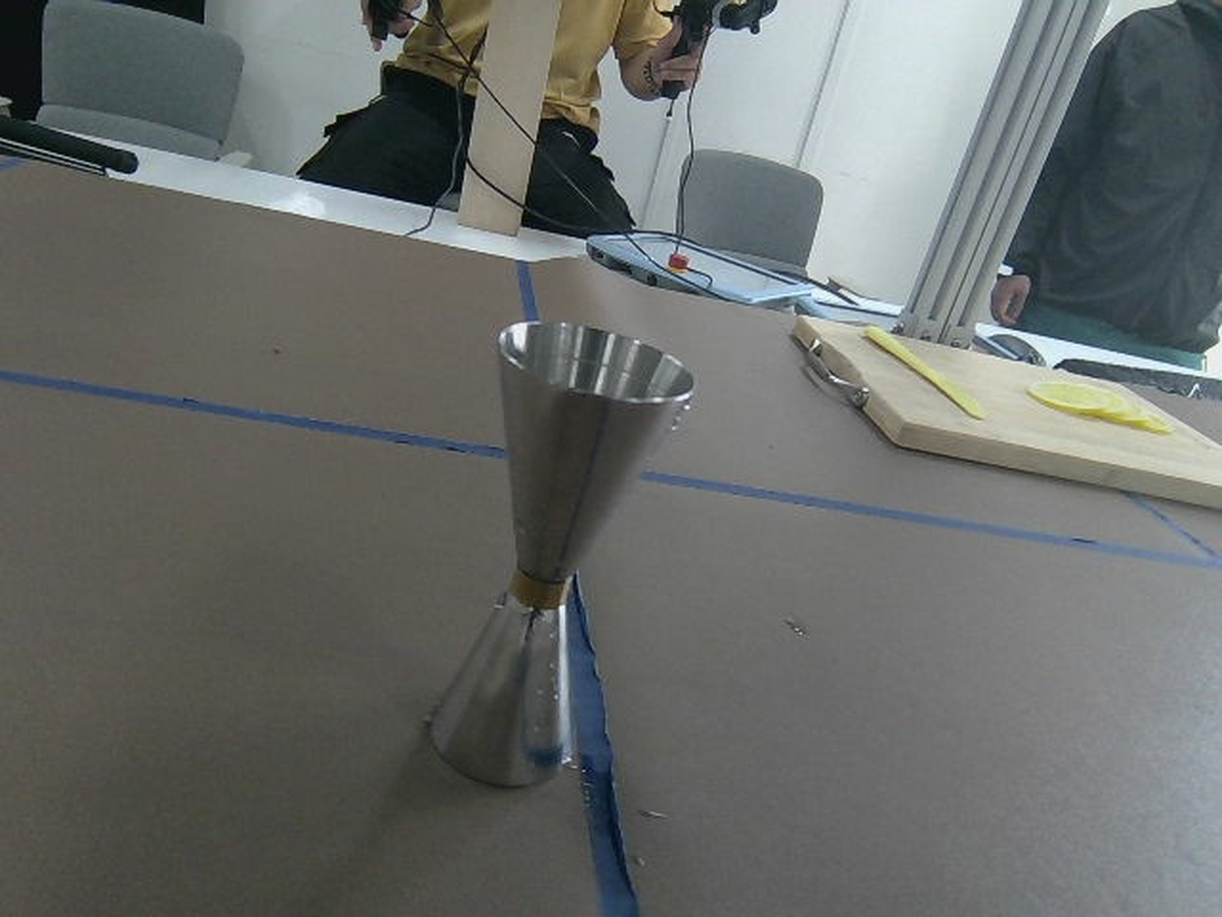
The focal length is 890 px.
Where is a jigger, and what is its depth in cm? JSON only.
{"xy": [592, 400], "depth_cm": 18.7}
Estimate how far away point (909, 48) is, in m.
2.579
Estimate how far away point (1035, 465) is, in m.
0.579
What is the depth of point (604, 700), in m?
0.281
